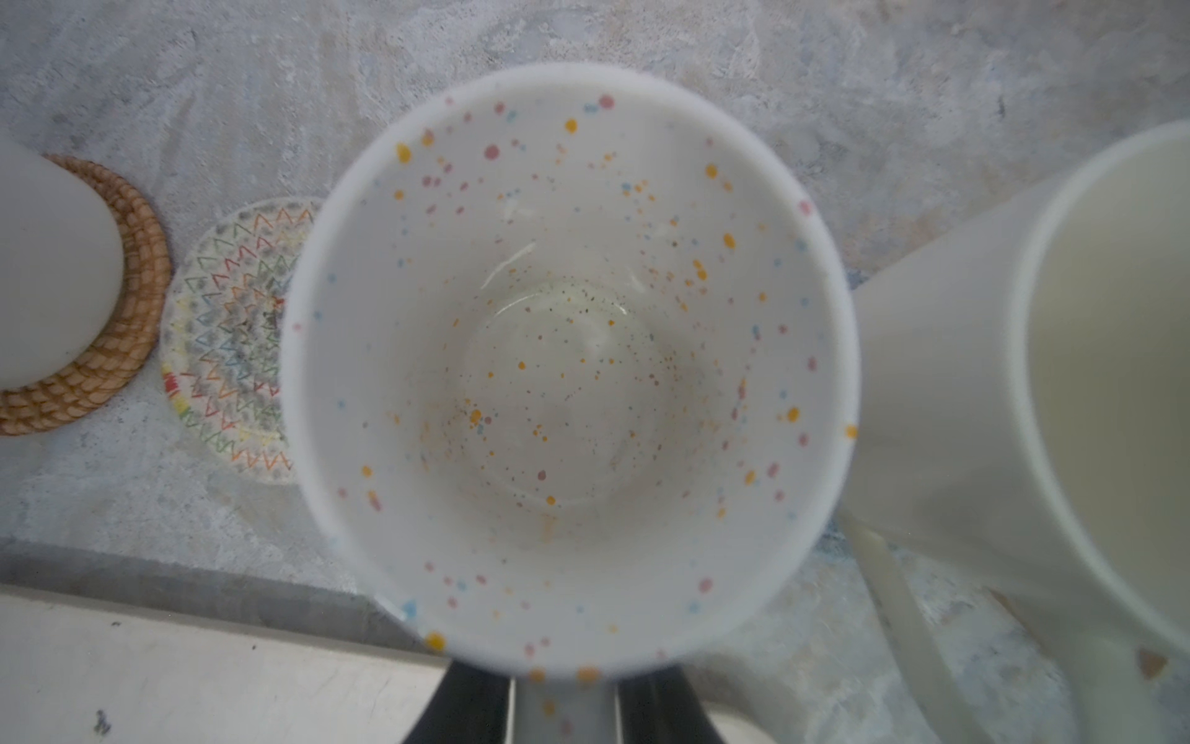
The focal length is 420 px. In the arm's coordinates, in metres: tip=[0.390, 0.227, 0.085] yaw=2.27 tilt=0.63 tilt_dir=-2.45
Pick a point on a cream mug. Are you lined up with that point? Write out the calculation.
Cream mug: pixel (1022, 460)
Going straight down, the gripper lands at: (557, 610)
Gap right in the image ~ 0.069 m
Gap up in the image ~ 0.032 m
Image right, in the arm's axes = (cos(yaw), sin(yaw)) = (cos(2.27), sin(2.27)) = (-0.644, 0.765)
Image up, in the arm's axes = (-sin(yaw), cos(yaw)) = (-0.765, -0.644)
Move = gap right * image right + gap up * image up = 0.069 * (-0.644, 0.765) + 0.032 * (-0.765, -0.644) = (-0.069, 0.032) m
Target = tip + move = (0.390, 0.227) + (-0.069, 0.032) = (0.321, 0.259) m
Distance to move = sqrt((-0.069)**2 + 0.032**2) = 0.076 m
Lined up (within 0.02 m)? 0.076 >= 0.02, so no
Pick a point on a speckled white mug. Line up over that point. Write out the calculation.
Speckled white mug: pixel (572, 347)
Going straight down, the gripper lands at: (557, 610)
Gap right in the image ~ 0.006 m
Gap up in the image ~ 0.067 m
Image right, in the arm's axes = (cos(yaw), sin(yaw)) = (cos(2.27), sin(2.27)) = (-0.644, 0.765)
Image up, in the arm's axes = (-sin(yaw), cos(yaw)) = (-0.765, -0.644)
Move = gap right * image right + gap up * image up = 0.006 * (-0.644, 0.765) + 0.067 * (-0.765, -0.644) = (-0.055, -0.039) m
Target = tip + move = (0.390, 0.227) + (-0.055, -0.039) = (0.335, 0.188) m
Distance to move = sqrt((-0.055)**2 + (-0.039)**2) = 0.067 m
Lined up to begin with (within 0.02 m)? 0.067 >= 0.02, so no
